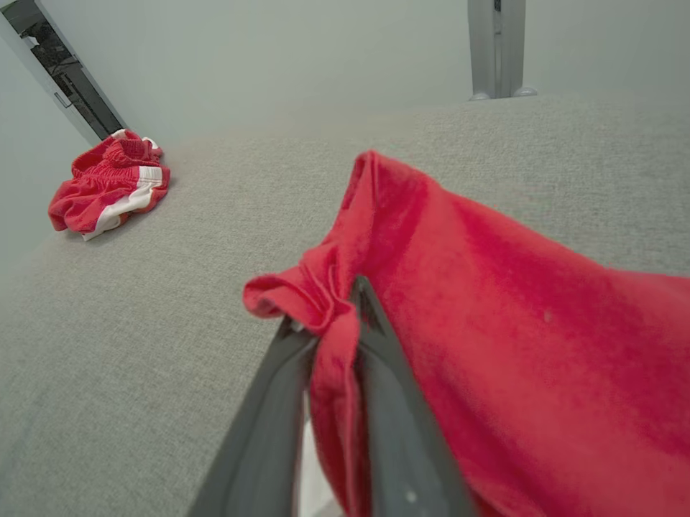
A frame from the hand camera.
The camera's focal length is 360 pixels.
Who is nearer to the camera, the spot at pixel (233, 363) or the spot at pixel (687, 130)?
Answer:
In the depth comparison of the spot at pixel (233, 363) and the spot at pixel (687, 130), the closer one is the spot at pixel (233, 363).
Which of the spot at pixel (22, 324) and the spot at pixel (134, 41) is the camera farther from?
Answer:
Comparing the spot at pixel (134, 41) and the spot at pixel (22, 324), the more distant object is the spot at pixel (134, 41).
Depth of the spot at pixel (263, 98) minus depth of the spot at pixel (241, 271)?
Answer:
Seen from the camera, the spot at pixel (263, 98) lies further off than the spot at pixel (241, 271) by about 531 mm.
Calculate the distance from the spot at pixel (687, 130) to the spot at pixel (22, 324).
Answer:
The direct distance between the spot at pixel (687, 130) and the spot at pixel (22, 324) works out to 508 mm.
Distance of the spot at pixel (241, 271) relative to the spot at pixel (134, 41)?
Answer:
distance from the spot at pixel (134, 41) to the spot at pixel (241, 271) is roughly 851 mm
